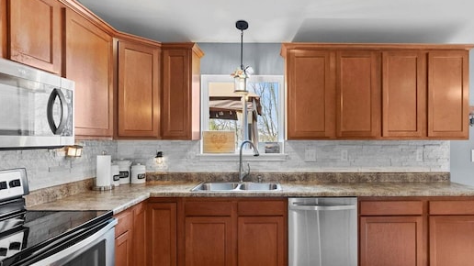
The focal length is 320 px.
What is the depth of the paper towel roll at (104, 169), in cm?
279.1
